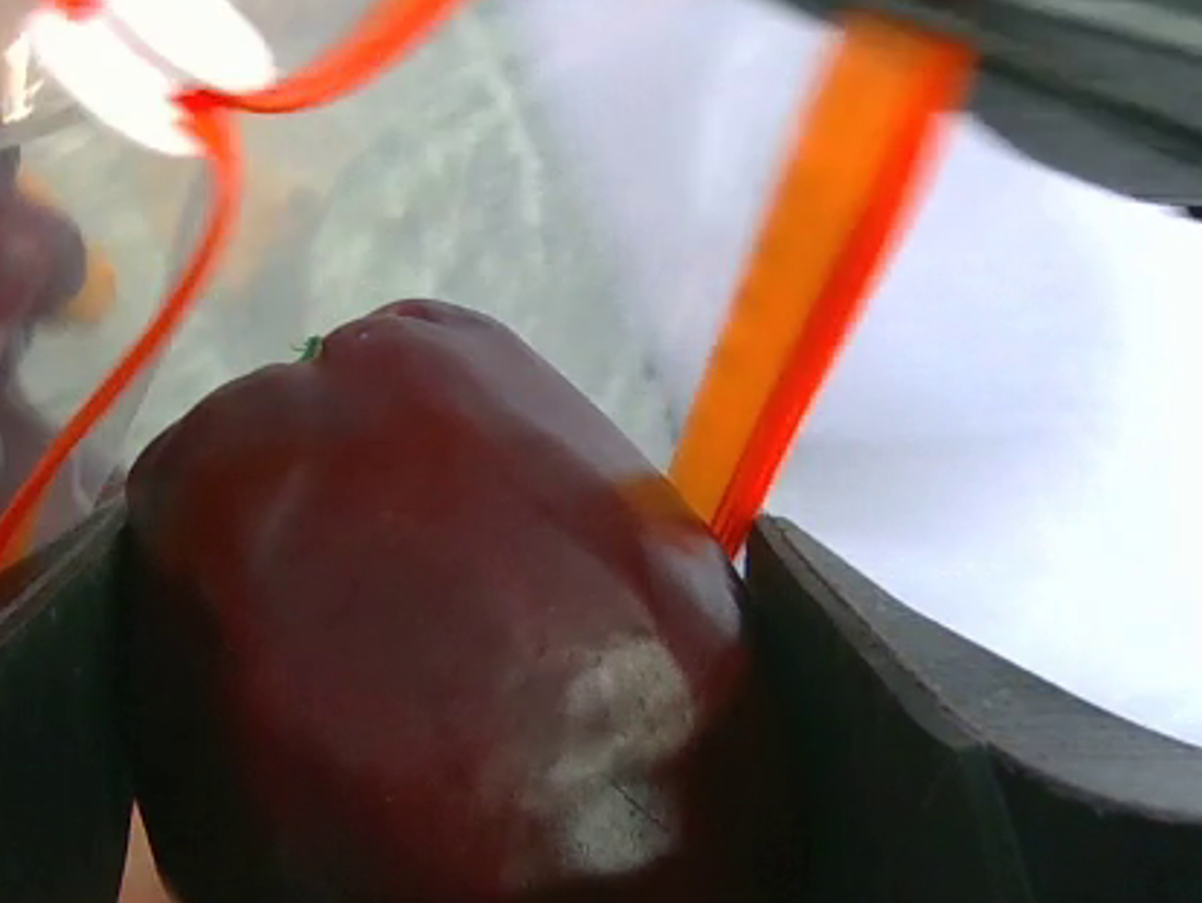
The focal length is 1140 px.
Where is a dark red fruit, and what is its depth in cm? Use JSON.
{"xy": [463, 770], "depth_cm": 10.2}
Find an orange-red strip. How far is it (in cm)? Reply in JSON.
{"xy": [826, 248], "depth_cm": 10.4}
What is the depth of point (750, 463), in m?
0.122
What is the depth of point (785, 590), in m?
0.124
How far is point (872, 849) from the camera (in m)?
0.095
